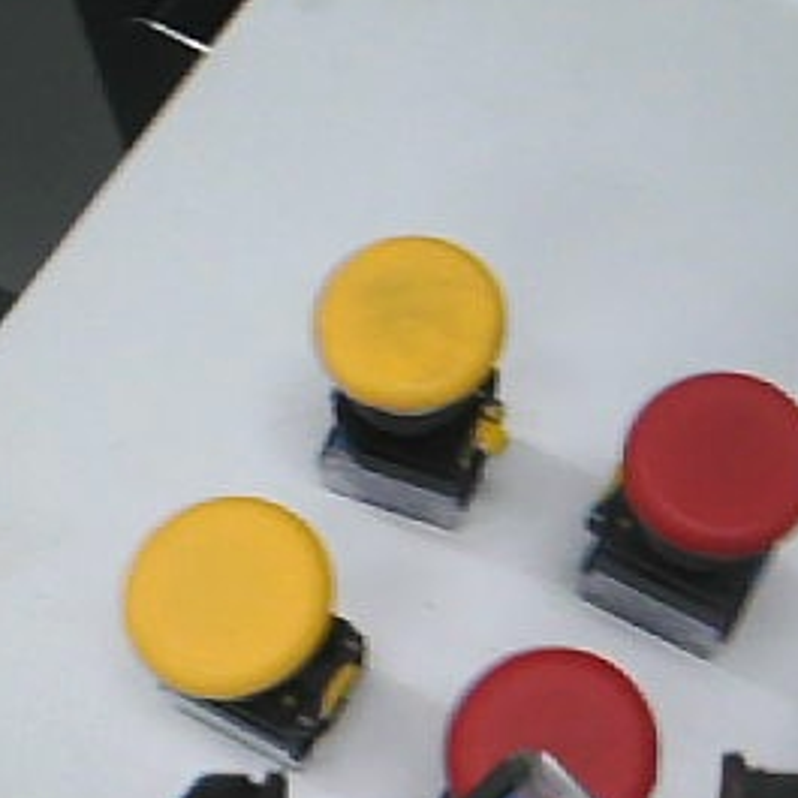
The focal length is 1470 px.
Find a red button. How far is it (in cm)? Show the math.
Pixel: (724, 450)
Edge pixels: (722, 374), (722, 558)
Size in the image = 558 − 374 = 184 px
Real size ≈ 3.6 cm
Depth = focal length × real size ÷ size in the image = 1470 × 3.6 ÷ 184 = 28.8 cm
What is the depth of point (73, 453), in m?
0.357
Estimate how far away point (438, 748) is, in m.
0.333
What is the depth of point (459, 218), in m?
0.381
